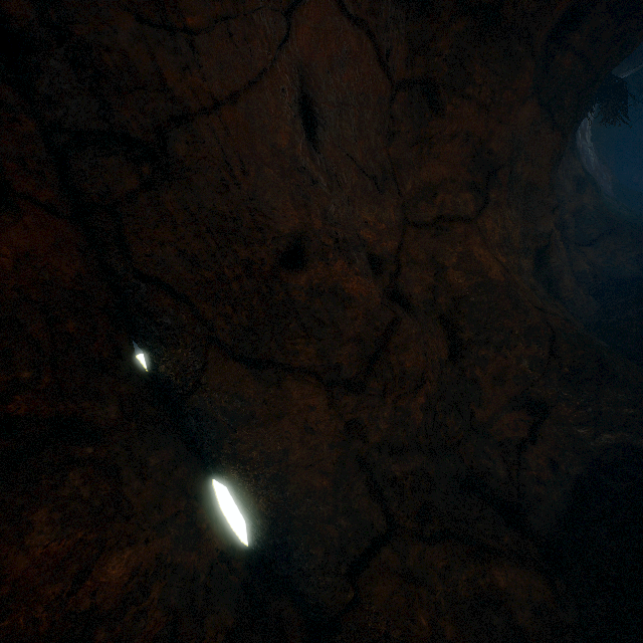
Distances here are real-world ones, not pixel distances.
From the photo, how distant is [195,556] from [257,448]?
0.62 m

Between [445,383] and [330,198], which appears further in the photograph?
[445,383]

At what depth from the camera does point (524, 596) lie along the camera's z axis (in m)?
2.10

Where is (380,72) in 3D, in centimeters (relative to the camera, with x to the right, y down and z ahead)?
(52, -218, 282)

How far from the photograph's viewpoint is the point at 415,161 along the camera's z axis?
3.55 m

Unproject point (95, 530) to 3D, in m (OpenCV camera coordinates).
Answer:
(-0.97, 0.90, 1.39)

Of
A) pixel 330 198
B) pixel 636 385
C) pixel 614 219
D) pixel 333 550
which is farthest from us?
pixel 614 219

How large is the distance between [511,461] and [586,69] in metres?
5.69

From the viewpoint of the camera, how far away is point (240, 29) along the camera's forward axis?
6.04 ft

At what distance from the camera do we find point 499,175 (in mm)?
4180

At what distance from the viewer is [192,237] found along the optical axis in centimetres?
192

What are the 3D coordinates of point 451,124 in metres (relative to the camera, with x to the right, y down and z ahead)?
(1.45, -2.20, 3.58)

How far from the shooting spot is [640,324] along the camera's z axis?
5.32m

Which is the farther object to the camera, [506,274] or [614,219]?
[614,219]

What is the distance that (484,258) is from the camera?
12.2ft

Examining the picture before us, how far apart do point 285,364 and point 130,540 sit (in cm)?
118

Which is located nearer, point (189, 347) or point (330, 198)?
point (189, 347)

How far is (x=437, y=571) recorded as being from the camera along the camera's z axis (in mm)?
2072

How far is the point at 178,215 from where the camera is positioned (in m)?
1.88

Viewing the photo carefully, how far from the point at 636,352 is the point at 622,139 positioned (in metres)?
17.1

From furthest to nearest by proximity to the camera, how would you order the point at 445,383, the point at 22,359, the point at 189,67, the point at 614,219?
1. the point at 614,219
2. the point at 445,383
3. the point at 189,67
4. the point at 22,359

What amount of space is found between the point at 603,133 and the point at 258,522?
60.5 ft

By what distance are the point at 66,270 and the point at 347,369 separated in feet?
5.74
